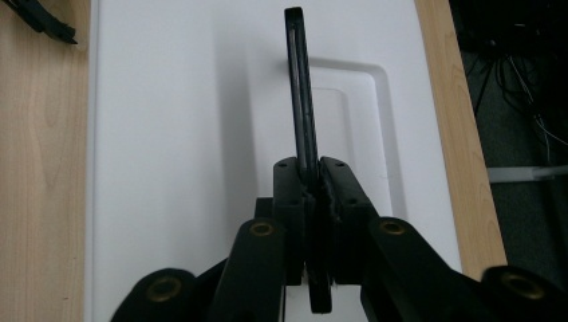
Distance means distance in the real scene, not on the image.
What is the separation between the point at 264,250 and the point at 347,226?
0.080 ft

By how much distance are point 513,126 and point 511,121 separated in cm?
2.9

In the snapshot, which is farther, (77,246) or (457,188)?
(457,188)

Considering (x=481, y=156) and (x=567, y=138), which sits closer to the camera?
(x=481, y=156)

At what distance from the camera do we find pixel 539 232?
53.42 inches

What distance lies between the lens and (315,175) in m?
0.098

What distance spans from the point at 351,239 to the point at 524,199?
5.608 ft

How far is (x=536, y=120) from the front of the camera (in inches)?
58.46

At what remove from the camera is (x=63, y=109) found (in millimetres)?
232

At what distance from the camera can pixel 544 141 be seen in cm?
146.7

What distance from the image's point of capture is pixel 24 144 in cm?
22.0

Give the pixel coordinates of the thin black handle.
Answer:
(299, 87)

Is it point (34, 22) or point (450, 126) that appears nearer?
point (34, 22)

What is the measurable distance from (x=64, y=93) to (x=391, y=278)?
278mm

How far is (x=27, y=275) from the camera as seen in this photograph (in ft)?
0.681

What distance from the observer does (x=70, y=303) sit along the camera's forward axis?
0.213m

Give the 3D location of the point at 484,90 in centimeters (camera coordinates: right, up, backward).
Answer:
(96.2, 33.6, -138.5)

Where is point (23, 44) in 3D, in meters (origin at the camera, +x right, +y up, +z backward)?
(-0.206, 0.092, -0.230)
